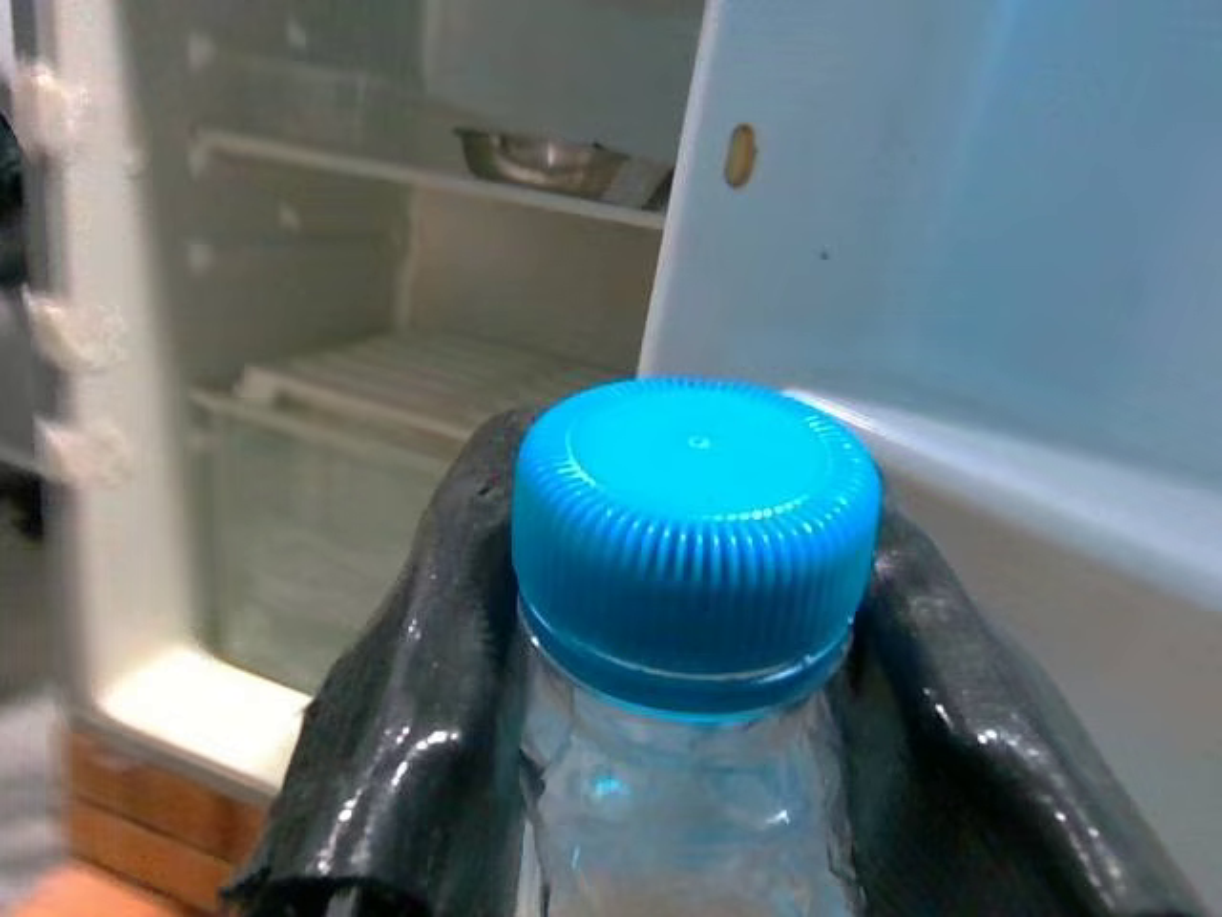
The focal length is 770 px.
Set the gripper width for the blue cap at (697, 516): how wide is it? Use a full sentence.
Edge to edge, the blue cap at (697, 516) spans 0.03 m.
